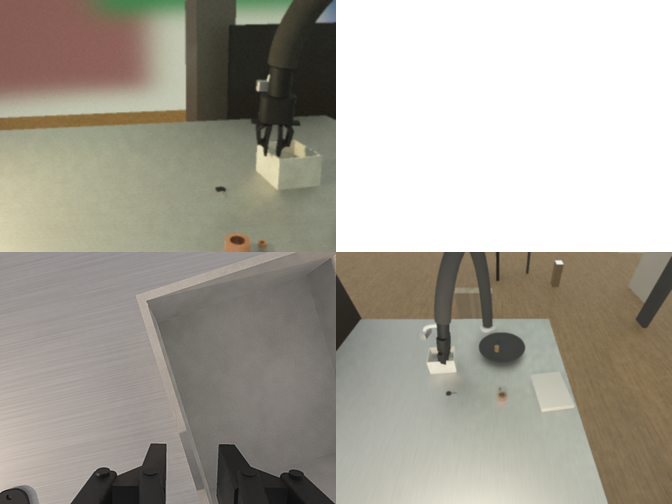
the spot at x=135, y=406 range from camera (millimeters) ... 206
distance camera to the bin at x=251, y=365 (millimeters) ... 200
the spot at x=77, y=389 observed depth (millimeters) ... 207
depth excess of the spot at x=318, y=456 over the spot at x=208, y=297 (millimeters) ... 31
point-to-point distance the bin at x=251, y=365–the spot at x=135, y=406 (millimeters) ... 77
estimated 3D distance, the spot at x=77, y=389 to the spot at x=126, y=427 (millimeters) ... 40
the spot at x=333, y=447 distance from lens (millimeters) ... 200
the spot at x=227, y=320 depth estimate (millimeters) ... 199
